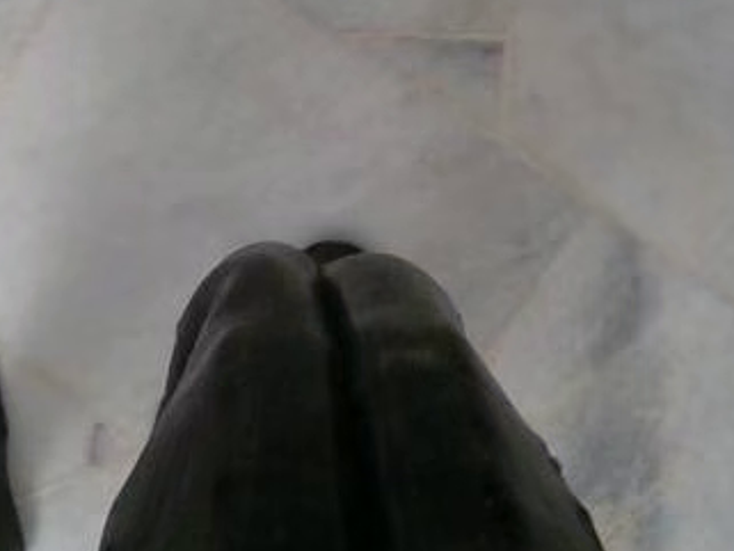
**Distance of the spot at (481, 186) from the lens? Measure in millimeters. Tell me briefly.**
Maybe 625 millimeters.

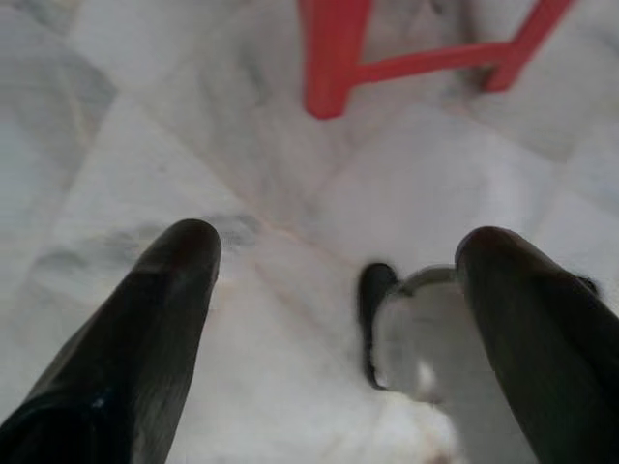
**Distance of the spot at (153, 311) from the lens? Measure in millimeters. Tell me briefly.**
Maybe 63 millimeters.

